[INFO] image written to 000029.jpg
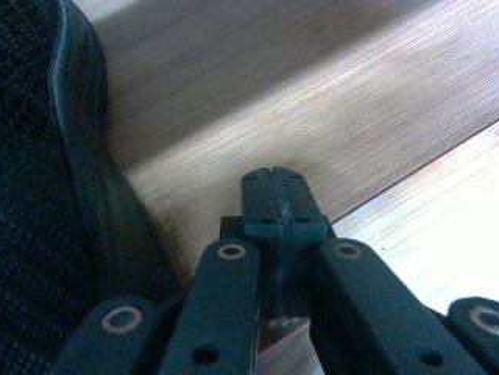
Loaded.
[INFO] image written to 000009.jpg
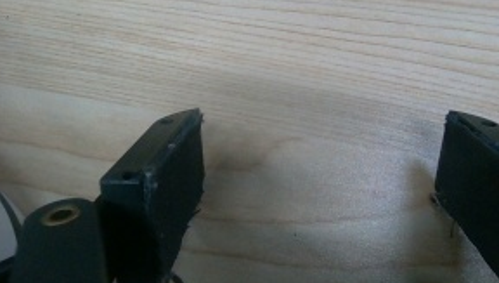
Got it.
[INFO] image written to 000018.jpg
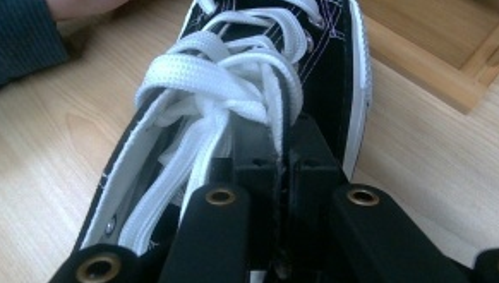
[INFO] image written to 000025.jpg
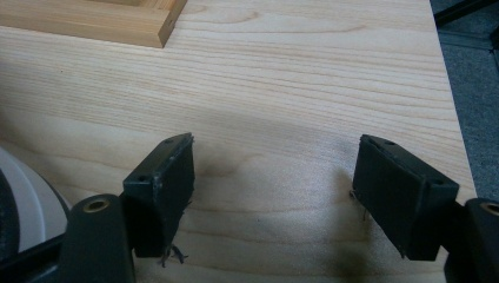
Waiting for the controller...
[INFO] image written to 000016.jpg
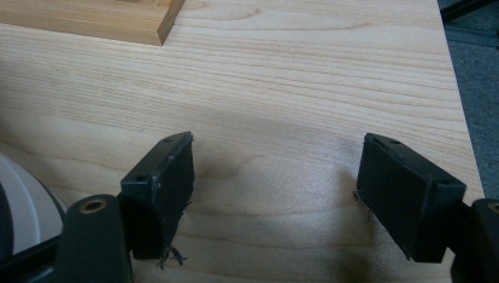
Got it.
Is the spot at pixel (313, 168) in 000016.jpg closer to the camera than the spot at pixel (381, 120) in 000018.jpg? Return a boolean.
true
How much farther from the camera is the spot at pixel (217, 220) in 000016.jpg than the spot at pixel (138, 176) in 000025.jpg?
3.3 centimetres
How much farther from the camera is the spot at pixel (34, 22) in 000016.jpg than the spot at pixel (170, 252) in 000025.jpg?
5.4 centimetres
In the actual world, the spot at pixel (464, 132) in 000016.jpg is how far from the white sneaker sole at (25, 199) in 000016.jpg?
roughly 17.0 centimetres
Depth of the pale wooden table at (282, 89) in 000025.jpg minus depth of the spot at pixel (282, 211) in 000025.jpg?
roughly 3.0 centimetres
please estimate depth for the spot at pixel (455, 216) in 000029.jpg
roughly 10.9 centimetres
